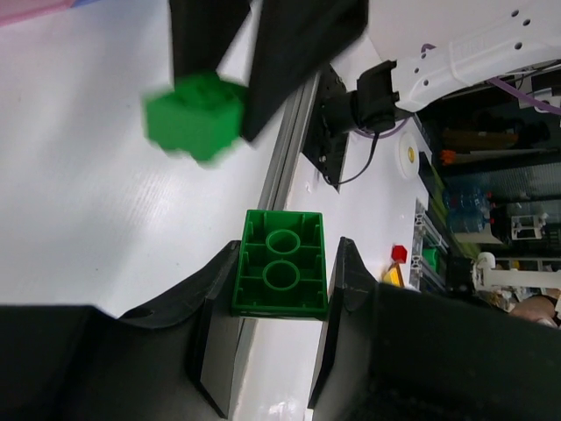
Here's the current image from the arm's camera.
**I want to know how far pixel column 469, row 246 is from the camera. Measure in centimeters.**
Somewhere near 424.4 centimeters.

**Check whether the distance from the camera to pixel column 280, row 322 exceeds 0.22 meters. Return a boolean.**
True

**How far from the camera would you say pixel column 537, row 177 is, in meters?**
About 3.826 meters from the camera.

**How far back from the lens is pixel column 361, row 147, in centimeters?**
Estimated at 69.7 centimeters.

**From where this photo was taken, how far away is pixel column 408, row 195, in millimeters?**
892 millimeters from the camera.

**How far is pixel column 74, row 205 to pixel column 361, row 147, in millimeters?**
Roughly 548 millimeters.

